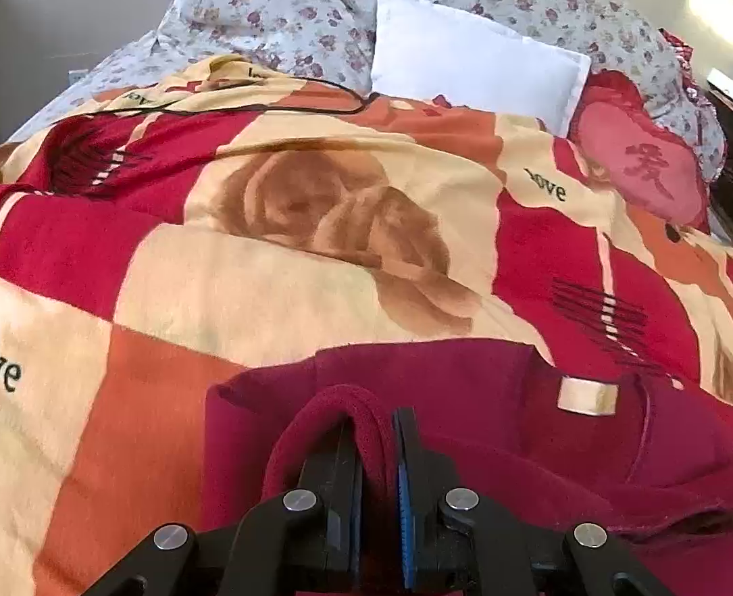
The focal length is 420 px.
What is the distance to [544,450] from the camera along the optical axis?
20.6 centimetres

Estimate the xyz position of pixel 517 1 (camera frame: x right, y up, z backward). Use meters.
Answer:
(0.287, 0.581, -0.616)

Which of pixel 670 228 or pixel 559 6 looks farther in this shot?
pixel 559 6

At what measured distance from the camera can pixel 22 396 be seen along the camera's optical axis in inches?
6.54

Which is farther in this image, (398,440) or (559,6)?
(559,6)

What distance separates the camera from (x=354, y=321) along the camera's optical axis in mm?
220

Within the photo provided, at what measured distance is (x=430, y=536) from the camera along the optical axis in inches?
2.76

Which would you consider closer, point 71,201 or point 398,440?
point 398,440

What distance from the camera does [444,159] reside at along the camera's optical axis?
35.4 cm

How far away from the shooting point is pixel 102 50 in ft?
2.97

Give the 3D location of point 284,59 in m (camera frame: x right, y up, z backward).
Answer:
(-0.148, 0.428, -0.648)

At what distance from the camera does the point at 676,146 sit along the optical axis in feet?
2.24

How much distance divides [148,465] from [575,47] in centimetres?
93.6

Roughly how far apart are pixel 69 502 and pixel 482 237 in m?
0.36

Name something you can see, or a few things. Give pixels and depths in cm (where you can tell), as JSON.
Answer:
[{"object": "patterned blanket", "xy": [246, 299], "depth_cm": 21.1}, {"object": "white pillow", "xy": [475, 56], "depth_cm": 60.6}, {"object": "black cable", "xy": [219, 110]}, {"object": "red heart cushion", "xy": [644, 164], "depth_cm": 66.5}, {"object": "beige neck label", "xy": [587, 397], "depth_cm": 20.9}, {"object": "small dark red garment", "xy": [516, 421], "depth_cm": 20.8}]

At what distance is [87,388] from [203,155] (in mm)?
189

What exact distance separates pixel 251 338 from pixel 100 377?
0.291 ft

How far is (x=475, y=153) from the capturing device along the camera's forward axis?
1.306 feet
